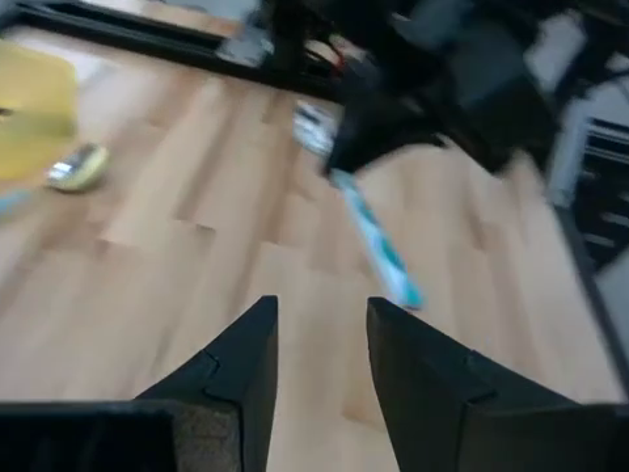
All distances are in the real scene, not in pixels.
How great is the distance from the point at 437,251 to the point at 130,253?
286 mm

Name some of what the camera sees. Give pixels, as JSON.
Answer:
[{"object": "held spoon", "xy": [374, 243]}]

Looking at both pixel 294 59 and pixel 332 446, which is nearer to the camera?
pixel 332 446

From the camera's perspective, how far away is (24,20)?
54.6cm

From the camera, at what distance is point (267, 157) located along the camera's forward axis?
0.470 m

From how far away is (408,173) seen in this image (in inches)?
19.97

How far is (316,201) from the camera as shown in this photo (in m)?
0.439

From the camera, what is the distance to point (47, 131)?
1.273 ft

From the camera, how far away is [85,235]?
1.134 feet

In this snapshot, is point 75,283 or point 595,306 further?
point 595,306

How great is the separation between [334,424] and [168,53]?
1.676ft

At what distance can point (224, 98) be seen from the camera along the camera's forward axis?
53.3 centimetres

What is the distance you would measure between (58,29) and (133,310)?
46.7 centimetres

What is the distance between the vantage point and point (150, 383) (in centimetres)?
27.7

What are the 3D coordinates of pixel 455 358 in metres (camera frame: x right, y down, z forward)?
(0.024, 0.021, 0.073)

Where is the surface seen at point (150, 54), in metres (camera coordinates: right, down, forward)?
(-0.225, -0.248, 0.565)

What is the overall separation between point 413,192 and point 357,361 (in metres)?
0.230

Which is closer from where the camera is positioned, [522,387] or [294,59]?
[522,387]
